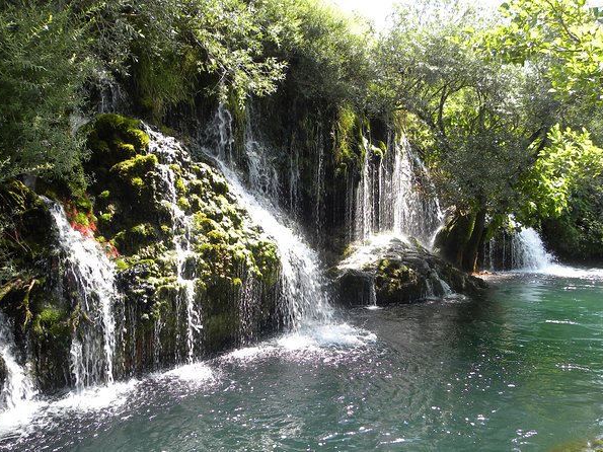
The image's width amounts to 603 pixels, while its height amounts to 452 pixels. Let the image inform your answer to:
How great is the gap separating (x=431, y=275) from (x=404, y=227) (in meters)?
4.24

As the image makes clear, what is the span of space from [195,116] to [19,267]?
636cm

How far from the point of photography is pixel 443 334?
983 cm

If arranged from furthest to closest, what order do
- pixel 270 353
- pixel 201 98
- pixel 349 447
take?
pixel 201 98
pixel 270 353
pixel 349 447

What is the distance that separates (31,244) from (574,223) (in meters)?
23.7

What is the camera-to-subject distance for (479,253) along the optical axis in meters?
19.6

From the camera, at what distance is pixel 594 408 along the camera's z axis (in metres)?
6.42

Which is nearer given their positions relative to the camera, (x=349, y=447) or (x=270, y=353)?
(x=349, y=447)

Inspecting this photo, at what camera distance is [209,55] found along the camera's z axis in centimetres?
1061

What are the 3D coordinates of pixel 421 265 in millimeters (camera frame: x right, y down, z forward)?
(3682, 1203, 13727)

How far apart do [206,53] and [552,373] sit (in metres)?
10.2

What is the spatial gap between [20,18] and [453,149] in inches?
509

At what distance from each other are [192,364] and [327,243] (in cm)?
706

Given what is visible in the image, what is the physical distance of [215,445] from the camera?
5.43 meters

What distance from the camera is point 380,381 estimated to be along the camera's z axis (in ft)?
23.8

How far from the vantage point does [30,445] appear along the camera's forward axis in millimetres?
5133

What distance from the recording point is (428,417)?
6.19 meters

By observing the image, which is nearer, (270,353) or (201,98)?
(270,353)

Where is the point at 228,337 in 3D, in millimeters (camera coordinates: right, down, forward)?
(-1413, 2166, 8546)

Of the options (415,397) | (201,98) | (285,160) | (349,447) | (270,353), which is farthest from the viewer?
(285,160)

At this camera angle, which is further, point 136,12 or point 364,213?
point 364,213

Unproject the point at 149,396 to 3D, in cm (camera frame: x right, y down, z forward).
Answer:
(-224, 252, 649)

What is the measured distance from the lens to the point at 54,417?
18.8 feet
